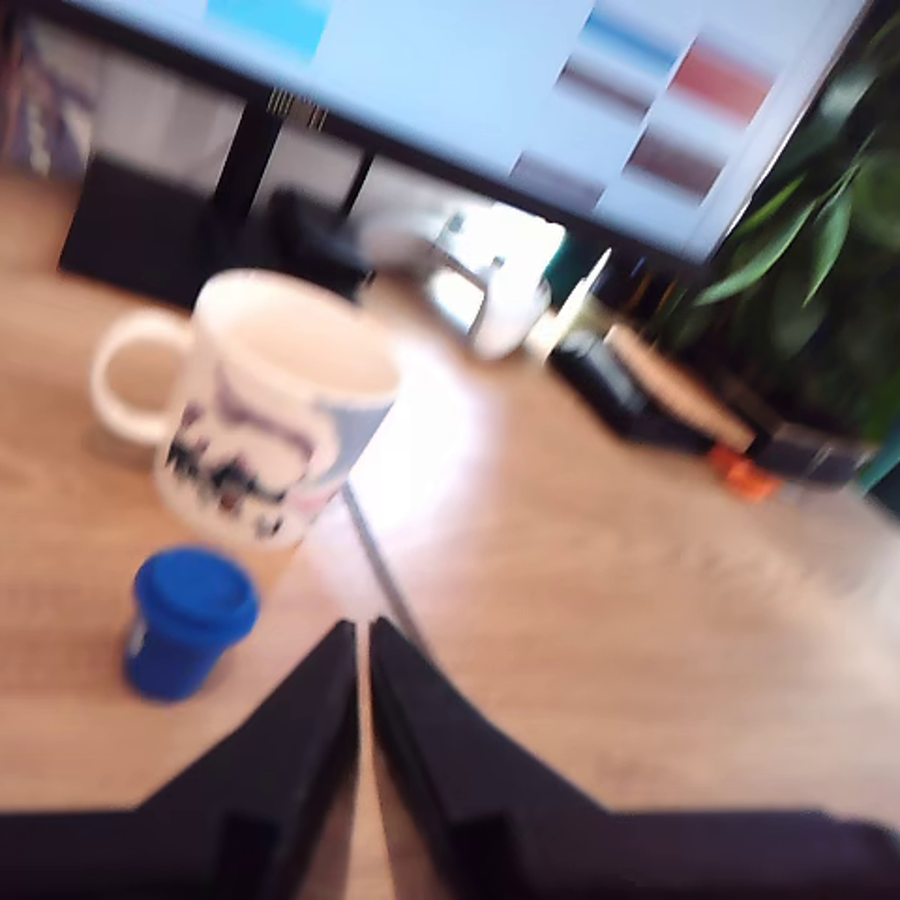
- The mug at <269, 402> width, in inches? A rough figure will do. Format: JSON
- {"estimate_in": 4}
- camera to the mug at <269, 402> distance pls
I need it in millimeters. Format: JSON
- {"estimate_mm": 288}
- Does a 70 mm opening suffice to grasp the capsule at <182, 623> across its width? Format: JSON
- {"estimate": true}
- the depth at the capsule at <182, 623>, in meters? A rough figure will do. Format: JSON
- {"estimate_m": 0.24}
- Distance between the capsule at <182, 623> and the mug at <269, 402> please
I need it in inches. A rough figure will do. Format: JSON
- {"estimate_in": 3}
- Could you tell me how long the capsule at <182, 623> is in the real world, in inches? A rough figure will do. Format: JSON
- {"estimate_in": 2}
